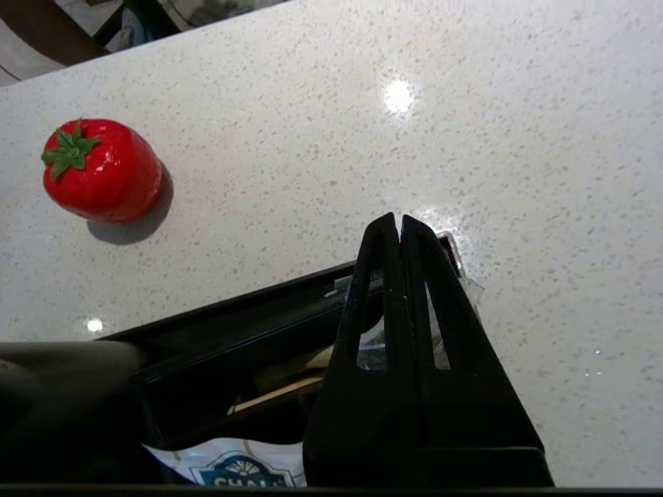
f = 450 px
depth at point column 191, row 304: 33.2 centimetres
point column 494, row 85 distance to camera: 31.1 centimetres
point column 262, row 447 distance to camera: 20.6 centimetres
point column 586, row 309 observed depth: 27.1 centimetres
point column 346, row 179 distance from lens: 32.5 centimetres
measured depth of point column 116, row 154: 30.6 centimetres
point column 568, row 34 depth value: 30.5 centimetres
